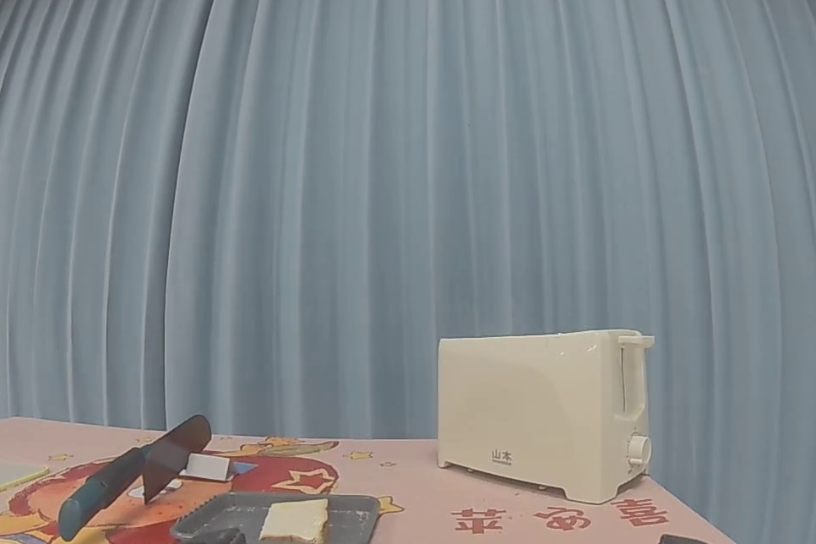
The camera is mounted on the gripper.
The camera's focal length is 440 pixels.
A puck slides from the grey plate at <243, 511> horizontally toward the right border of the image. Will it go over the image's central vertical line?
yes
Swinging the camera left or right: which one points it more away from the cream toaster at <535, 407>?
left
